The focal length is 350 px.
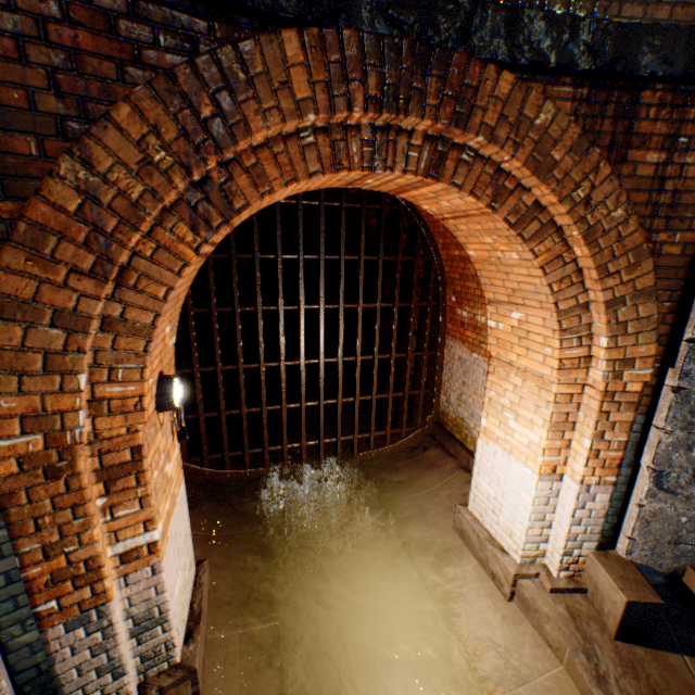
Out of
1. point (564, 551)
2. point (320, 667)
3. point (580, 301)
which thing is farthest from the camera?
point (564, 551)

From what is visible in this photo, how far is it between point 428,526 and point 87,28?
5421 mm

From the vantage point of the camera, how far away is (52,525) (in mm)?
1881

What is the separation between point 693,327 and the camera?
2.69 metres

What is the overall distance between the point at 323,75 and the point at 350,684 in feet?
15.2

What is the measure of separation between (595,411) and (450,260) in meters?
2.97

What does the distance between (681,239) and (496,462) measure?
8.46 ft

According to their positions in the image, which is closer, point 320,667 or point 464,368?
point 320,667

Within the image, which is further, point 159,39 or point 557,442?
point 557,442

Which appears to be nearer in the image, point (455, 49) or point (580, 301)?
point (455, 49)

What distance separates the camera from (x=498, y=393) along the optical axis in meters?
3.74

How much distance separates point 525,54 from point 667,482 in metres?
3.59

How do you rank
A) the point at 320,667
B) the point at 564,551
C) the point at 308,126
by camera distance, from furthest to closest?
the point at 564,551, the point at 320,667, the point at 308,126

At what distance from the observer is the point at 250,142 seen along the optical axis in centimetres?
195

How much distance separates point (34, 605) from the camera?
193cm

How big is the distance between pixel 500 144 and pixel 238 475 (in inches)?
211

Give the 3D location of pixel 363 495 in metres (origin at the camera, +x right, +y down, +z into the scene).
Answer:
(0.25, 2.31, 5.42)

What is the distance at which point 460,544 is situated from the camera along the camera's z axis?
171 inches

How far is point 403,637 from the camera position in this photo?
3469 mm

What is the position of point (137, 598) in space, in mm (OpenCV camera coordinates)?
(-1461, 1748, 2416)

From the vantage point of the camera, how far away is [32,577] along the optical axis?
74.3 inches

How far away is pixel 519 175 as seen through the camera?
246 centimetres

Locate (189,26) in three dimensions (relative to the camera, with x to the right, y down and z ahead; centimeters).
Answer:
(-78, -158, 171)
